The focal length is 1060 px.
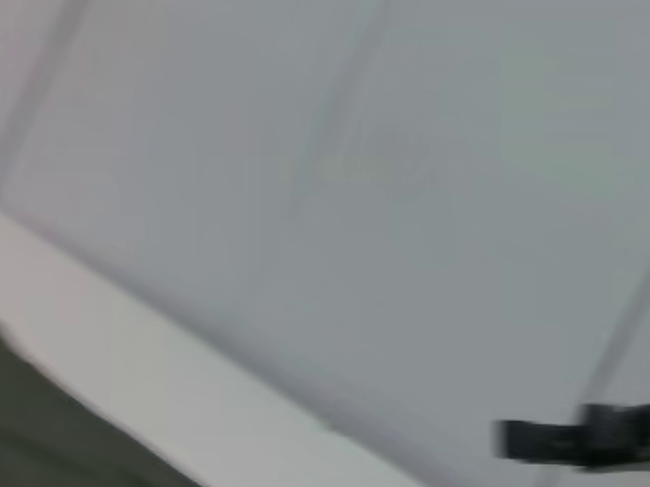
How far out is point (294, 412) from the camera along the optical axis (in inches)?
40.32

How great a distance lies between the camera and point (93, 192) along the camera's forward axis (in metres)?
1.246

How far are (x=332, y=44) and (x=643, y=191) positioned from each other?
14.57 inches

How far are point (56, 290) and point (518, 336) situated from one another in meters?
0.448

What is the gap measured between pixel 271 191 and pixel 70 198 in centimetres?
26.4

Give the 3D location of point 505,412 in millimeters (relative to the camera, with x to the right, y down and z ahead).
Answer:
(169, 159, 987)

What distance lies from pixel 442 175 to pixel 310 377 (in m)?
0.248

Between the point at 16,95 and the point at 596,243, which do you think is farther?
the point at 16,95

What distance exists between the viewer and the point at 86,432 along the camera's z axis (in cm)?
71.7

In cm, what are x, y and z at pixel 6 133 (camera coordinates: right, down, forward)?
(-37.9, -13.1, 129.7)

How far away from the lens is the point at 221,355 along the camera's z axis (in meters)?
1.138

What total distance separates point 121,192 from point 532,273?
49.4 cm

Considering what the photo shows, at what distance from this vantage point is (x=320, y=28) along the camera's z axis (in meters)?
1.142

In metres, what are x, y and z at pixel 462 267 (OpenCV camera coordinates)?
(0.134, 0.024, 1.030)

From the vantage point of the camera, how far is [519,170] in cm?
101.5

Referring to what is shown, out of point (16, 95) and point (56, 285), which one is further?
point (16, 95)

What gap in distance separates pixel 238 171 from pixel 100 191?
18.2 centimetres

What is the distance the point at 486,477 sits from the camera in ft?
3.248

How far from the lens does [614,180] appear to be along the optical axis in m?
0.970

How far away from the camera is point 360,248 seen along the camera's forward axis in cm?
108.5
